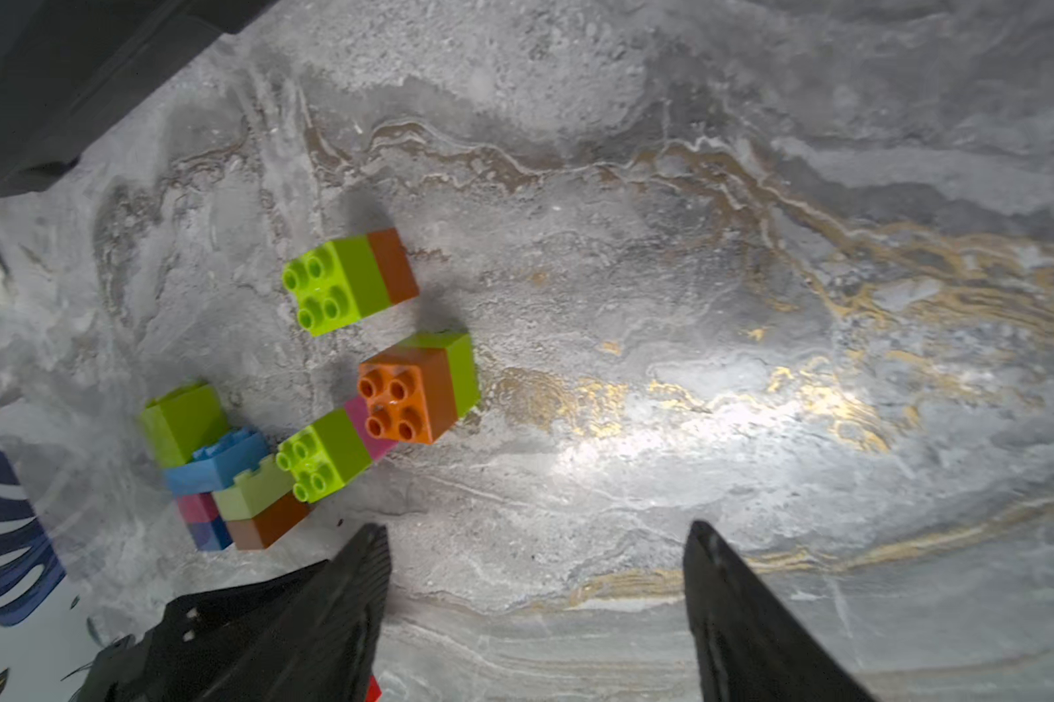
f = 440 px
Of right or left, which half of the picture contains the lime green brick located at (321,455)? Return JSON.
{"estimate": "left"}

Would the left arm have the shorter reach to the lime green brick located at (321,455), if arms stood at the photo's left and right edges? Return JSON.
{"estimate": "yes"}

